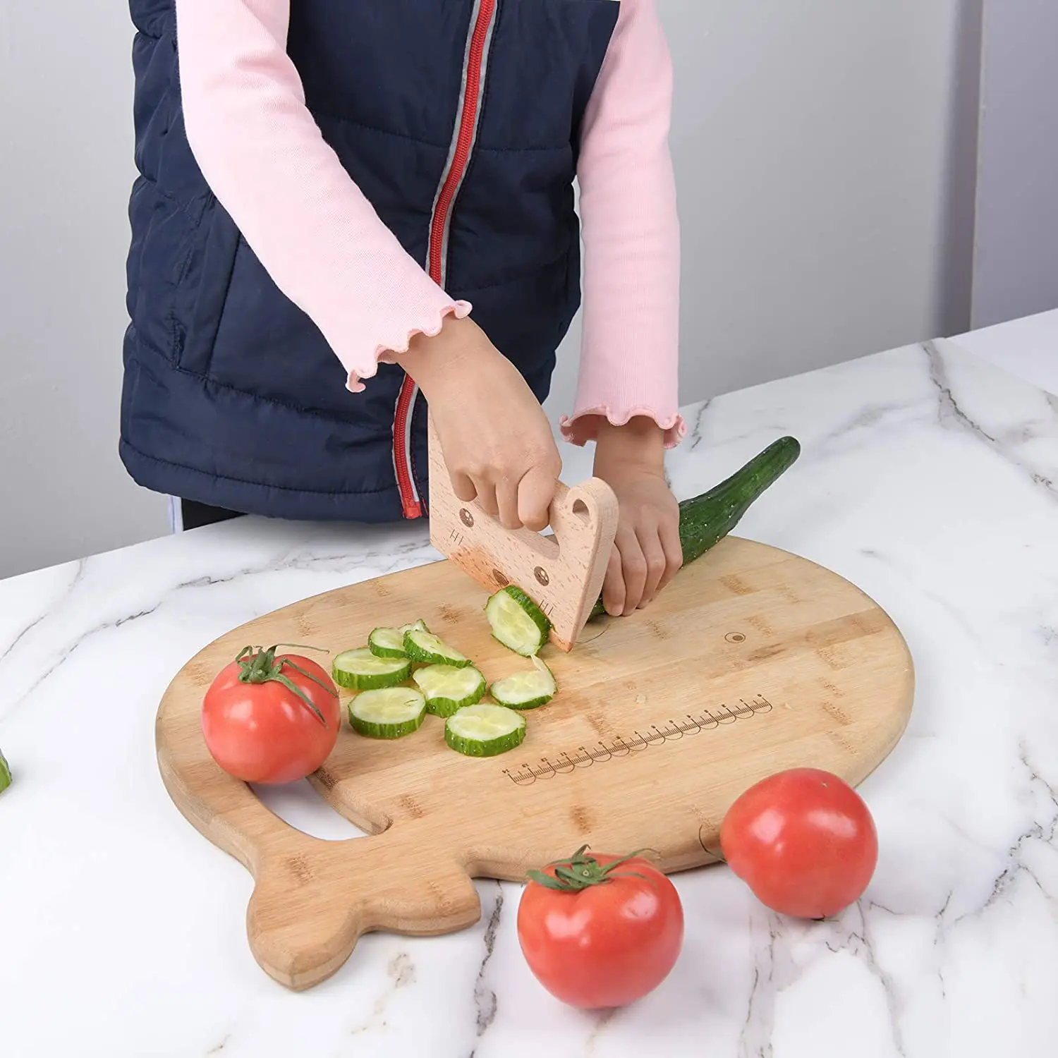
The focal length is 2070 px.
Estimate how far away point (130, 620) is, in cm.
121.2
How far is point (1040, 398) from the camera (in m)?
1.50
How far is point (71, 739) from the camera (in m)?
1.10
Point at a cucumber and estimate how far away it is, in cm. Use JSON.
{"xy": [728, 501], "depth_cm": 125.9}
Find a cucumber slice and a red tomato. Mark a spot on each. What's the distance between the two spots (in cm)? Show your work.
Cucumber slice: pixel (484, 730), depth ~ 105.7 cm
Red tomato: pixel (600, 929), depth ~ 88.9 cm
Difference in the image plane ~ 8.7 cm
Depth difference = 105.7 - 88.9 = 16.8 cm
Distance = sqrt(difference in the image plane**2 + depth difference**2) = sqrt(8.7**2 + 16.8**2) = 18.9 cm
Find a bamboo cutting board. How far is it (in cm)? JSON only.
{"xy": [575, 759], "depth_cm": 105.3}
